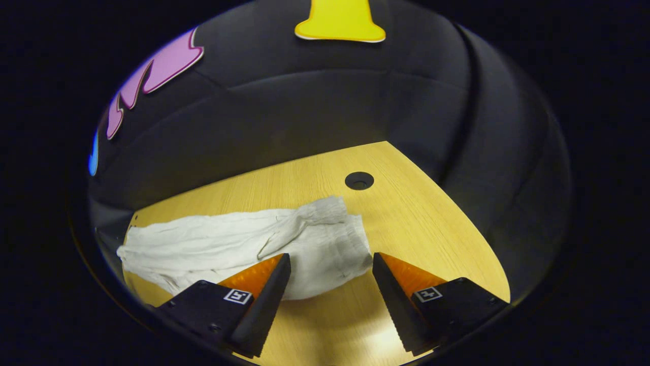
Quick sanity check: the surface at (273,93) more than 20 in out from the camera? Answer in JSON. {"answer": false}
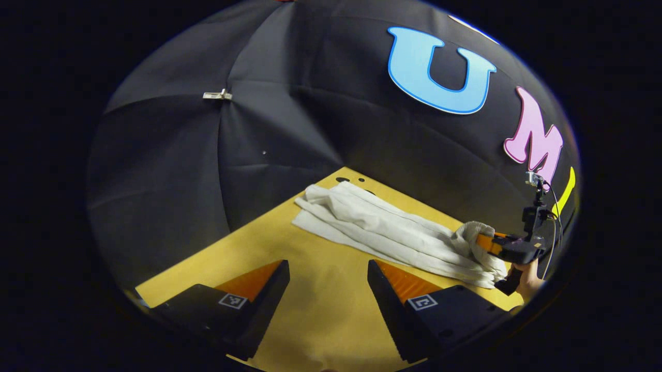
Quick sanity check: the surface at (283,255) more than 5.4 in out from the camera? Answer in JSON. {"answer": true}
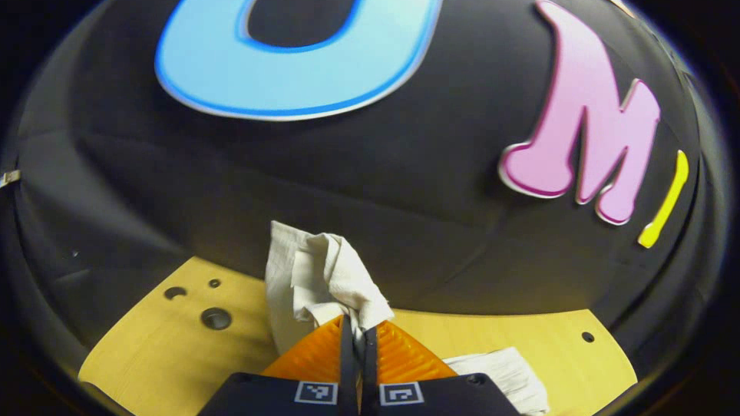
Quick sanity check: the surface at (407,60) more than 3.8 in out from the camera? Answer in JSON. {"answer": true}
